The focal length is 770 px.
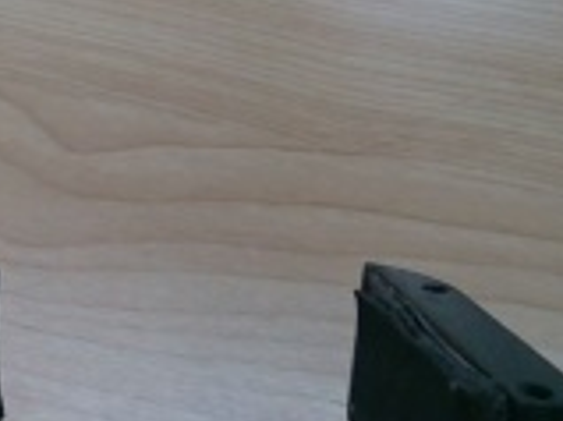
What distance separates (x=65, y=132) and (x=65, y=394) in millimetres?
59

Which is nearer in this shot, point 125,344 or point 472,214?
point 125,344

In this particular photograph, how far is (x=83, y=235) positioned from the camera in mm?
149

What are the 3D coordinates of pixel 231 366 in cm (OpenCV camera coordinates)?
(-0.9, 2.8, 13.7)

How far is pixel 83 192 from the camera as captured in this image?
15.4 cm

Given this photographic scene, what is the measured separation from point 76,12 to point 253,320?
0.089 meters

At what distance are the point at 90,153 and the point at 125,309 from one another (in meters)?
0.037

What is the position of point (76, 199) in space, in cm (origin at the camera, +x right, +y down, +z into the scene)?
(-4.2, -0.2, 15.3)

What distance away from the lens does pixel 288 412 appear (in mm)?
134

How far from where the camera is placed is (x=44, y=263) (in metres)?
0.144

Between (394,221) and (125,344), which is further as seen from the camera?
(394,221)

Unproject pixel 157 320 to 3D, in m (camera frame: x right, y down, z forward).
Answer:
(-0.023, 0.020, 0.140)

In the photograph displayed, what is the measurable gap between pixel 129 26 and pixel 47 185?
0.154 ft

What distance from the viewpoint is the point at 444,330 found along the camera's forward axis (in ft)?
0.280

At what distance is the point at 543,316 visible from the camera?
149 millimetres

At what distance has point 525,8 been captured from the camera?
191 millimetres

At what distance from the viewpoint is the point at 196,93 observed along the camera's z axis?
17.0cm

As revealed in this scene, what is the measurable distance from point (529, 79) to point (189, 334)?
92 millimetres

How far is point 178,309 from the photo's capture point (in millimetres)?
142

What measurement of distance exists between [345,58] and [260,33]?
2.0cm
